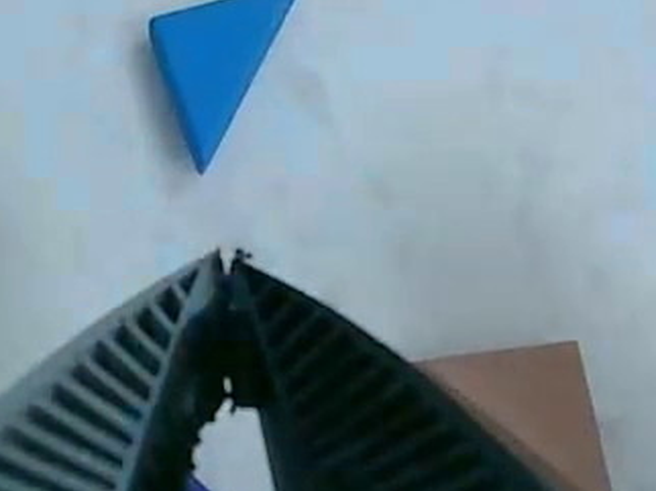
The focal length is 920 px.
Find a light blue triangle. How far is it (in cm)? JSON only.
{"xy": [221, 60], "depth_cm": 18.3}
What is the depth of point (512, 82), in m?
0.202
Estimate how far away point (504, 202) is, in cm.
19.2
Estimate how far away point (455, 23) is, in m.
0.204
